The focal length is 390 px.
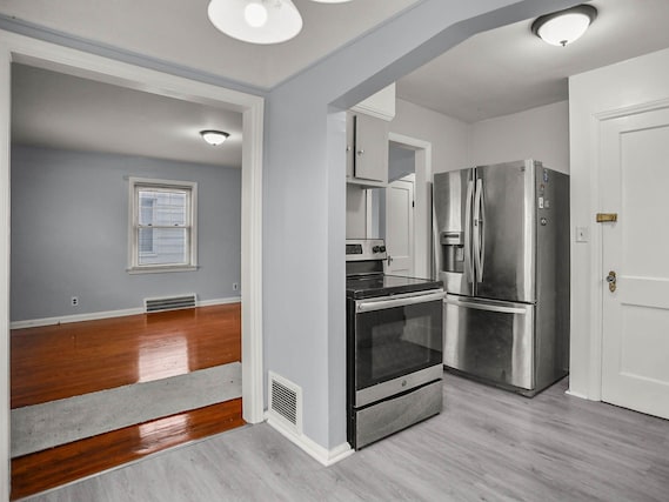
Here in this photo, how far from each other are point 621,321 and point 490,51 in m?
2.21

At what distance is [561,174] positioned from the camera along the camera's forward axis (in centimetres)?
333

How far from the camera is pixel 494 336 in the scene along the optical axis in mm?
3206

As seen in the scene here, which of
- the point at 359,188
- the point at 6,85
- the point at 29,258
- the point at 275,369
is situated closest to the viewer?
the point at 6,85

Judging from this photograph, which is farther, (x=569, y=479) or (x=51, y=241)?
(x=51, y=241)

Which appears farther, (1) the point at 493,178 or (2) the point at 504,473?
(1) the point at 493,178

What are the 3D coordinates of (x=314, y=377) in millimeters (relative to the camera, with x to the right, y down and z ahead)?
(-114, 737, 2262)

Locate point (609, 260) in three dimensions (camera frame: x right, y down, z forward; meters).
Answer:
(2.10, 0.07, 2.91)

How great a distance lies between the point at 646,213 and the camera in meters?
2.73

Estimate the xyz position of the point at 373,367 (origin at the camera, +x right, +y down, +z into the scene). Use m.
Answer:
(0.23, 0.70, 2.32)

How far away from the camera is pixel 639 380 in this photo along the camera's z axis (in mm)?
2747

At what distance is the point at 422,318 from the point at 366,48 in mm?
1640

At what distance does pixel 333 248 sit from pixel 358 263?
77cm

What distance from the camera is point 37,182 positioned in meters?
5.74

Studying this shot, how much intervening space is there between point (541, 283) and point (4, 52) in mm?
3637

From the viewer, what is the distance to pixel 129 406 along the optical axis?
3.01 meters

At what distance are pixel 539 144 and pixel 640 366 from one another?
220 cm

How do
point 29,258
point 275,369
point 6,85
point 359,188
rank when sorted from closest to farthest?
point 6,85 < point 275,369 < point 359,188 < point 29,258

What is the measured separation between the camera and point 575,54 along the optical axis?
9.09 feet

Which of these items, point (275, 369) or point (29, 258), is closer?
point (275, 369)

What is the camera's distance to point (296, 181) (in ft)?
7.84

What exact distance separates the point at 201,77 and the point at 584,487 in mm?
3100

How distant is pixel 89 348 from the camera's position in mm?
4641
